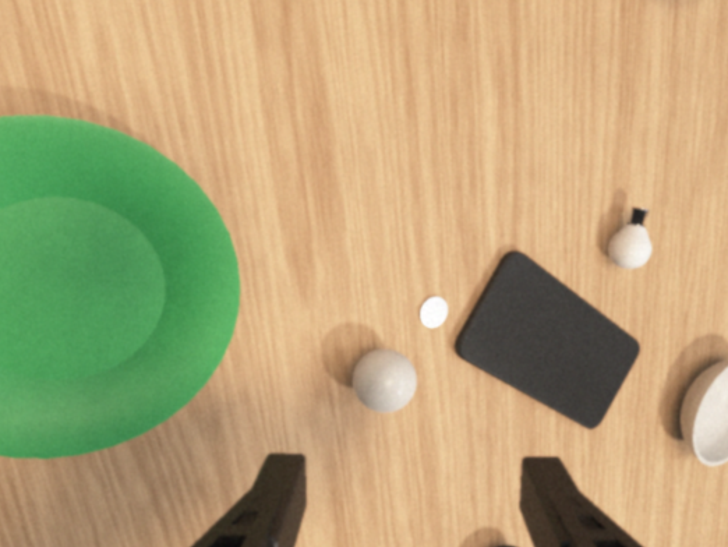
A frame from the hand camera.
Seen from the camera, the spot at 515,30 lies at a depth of 31.4 centimetres.
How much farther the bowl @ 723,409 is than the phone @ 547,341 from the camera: 11.2 centimetres.
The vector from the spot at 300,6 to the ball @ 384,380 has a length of 18.2 centimetres.
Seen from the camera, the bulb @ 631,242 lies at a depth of 36.0 centimetres.
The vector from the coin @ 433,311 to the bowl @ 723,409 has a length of 32.7 centimetres.
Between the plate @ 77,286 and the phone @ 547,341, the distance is 27.2 centimetres.
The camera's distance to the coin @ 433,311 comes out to 32.8 centimetres.
